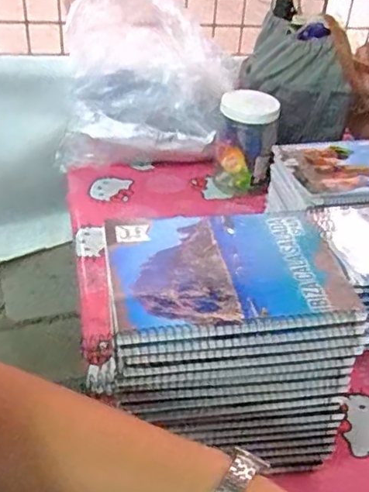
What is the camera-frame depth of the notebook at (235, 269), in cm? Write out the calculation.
Edges: (110, 295), (348, 279)
True size across the line of sight ≈ 20.7 cm
Size in the image = √((348 − 110)² + (295 − 279)²) = 239 px
Focal length ≈ 560 px
Depth = focal length × true size ÷ size in the image = 560 × 20.7 ÷ 239 = 48.5 cm
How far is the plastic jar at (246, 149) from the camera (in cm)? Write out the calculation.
Edges: (249, 89), (240, 195)
True size across the line of sight ≈ 18.1 cm
Size in the image = √((249 − 240)² + (195 − 89)²) = 106 px
Depth = focal length × true size ÷ size in the image = 560 × 18.1 ÷ 106 = 95.6 cm
